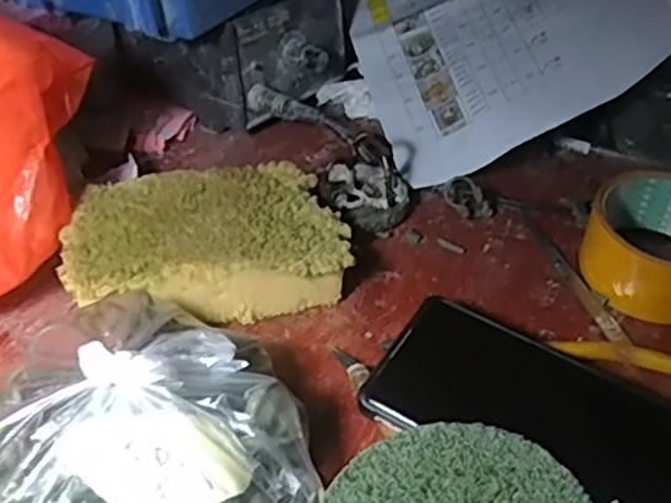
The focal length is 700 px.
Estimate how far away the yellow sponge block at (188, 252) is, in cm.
38.6
